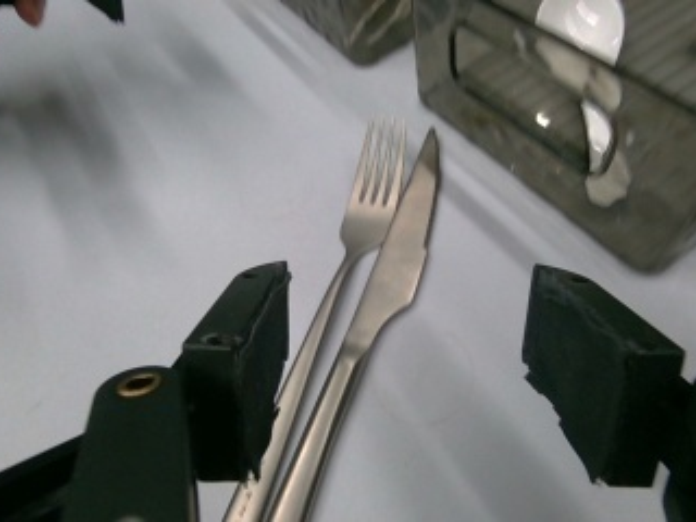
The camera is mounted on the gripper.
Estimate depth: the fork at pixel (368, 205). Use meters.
0.226 m
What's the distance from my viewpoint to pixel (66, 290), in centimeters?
23.6 cm
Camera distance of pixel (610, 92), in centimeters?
14.4 cm
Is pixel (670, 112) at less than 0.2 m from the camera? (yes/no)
yes
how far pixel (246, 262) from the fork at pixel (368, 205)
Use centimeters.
6.3 cm
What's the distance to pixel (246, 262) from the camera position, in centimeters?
22.3 cm
